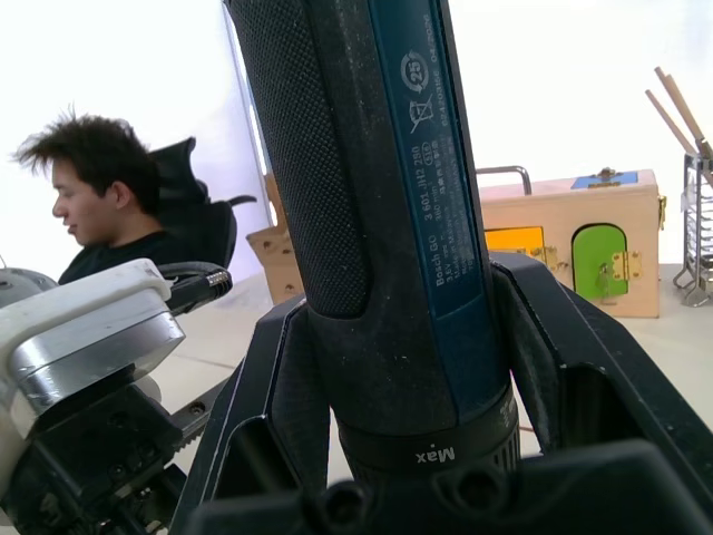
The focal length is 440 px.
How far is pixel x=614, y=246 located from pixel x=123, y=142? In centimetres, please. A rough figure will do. It comes to 94 centimetres.
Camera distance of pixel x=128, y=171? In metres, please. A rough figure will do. 0.93 metres or so.
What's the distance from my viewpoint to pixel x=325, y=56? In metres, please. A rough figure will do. Around 0.06 metres.
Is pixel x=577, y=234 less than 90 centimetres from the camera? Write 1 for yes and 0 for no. 1
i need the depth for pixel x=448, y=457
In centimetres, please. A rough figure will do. Depth: 8 centimetres.
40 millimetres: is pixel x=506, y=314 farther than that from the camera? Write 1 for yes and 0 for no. 1
